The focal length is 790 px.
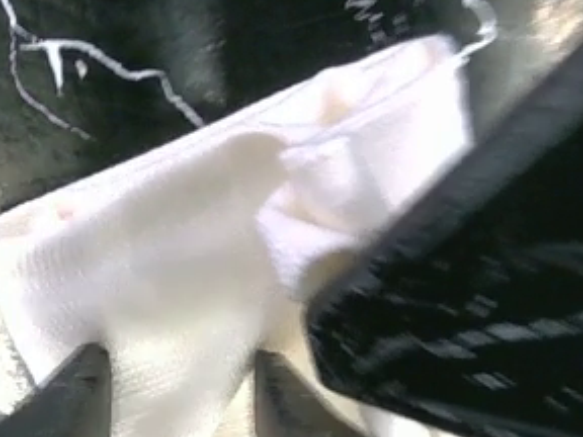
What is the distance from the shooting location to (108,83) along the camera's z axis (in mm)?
149

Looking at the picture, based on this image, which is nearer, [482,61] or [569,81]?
[569,81]

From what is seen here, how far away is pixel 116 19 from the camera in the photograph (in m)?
0.147

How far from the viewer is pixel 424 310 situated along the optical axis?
0.262 feet

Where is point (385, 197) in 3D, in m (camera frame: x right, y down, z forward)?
(0.013, -0.003, 0.115)

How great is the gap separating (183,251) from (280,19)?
0.160 feet

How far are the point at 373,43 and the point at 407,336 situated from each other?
8.6cm

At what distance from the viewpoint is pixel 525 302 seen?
0.234 feet

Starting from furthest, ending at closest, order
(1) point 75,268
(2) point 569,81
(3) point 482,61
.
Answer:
(3) point 482,61
(1) point 75,268
(2) point 569,81

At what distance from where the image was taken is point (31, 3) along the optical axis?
0.471ft

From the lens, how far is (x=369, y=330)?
8.7 cm

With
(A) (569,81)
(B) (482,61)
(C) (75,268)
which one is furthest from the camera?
(B) (482,61)

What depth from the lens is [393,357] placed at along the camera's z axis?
0.087 metres

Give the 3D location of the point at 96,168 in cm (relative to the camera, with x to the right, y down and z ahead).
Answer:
(-3.8, -1.0, 15.1)

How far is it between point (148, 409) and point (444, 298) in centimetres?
8.7

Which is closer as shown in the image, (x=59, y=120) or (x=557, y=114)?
(x=557, y=114)

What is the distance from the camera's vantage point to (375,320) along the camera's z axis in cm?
8.6

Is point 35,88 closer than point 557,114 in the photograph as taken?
No

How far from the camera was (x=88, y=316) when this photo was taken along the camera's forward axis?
14.1 cm

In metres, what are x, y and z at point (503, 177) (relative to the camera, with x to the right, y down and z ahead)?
(0.017, -0.003, 0.066)

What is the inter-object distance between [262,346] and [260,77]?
51 mm
